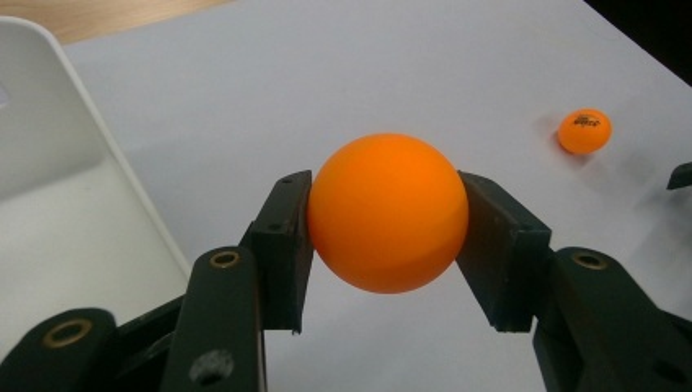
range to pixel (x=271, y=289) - 8 cm.
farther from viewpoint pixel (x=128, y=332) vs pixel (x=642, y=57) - Pixel (x=642, y=57).
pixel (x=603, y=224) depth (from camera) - 30 cm.
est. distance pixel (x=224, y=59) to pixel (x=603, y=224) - 35 cm.
